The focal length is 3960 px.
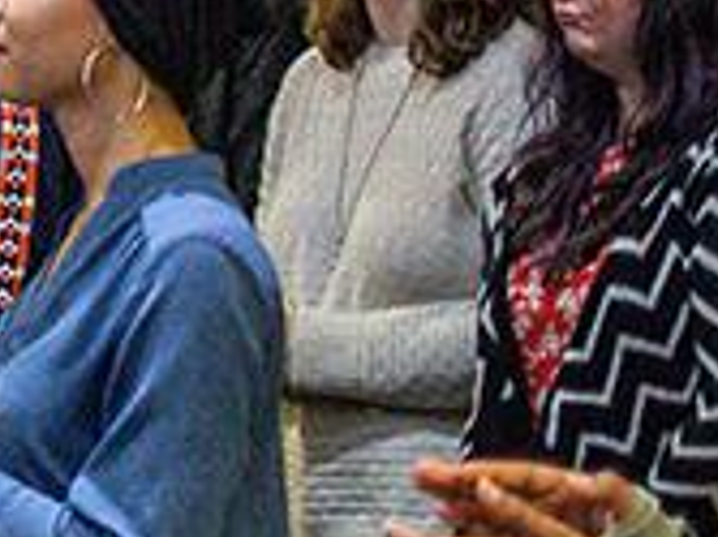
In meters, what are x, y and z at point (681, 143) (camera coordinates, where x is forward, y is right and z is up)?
(3.63, 0.29, 0.11)

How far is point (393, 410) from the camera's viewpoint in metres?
4.05

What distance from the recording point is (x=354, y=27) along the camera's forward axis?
14.2 feet

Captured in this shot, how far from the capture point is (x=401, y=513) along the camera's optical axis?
4.01 metres

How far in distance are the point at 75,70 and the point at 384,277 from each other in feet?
3.41

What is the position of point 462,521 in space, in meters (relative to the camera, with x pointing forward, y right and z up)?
(2.52, 0.06, -0.16)

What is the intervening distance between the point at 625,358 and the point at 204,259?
63 centimetres

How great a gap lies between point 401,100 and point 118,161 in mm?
1147

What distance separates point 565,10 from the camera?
12.2ft

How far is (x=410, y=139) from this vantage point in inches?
163

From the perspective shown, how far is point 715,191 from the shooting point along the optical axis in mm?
3460

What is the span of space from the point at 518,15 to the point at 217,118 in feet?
1.97

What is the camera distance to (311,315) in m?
4.07

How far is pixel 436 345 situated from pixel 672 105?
458 millimetres

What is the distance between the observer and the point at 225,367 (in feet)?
9.46

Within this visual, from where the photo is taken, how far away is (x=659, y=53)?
366 centimetres

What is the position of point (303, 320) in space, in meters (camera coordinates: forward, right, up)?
(4.07, -0.06, -0.05)
